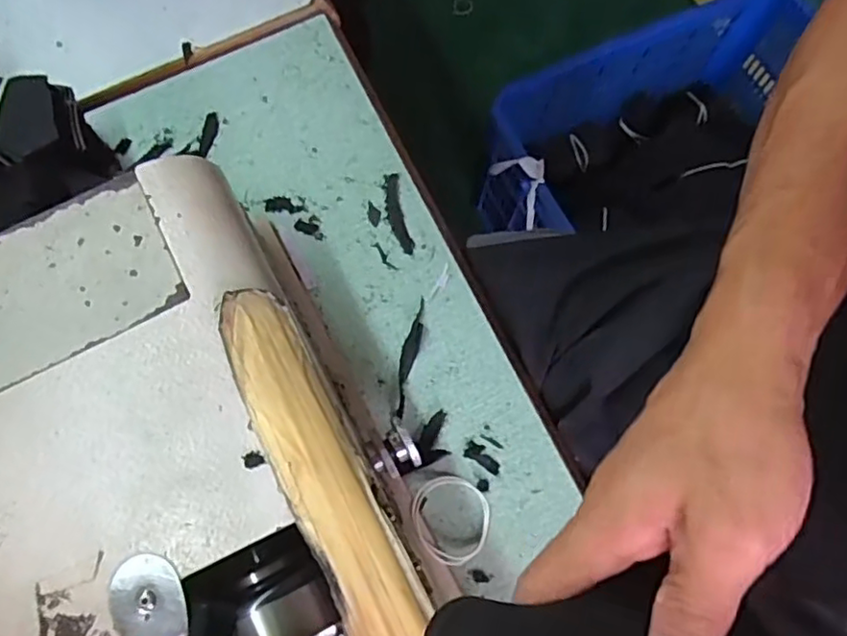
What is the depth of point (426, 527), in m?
0.42
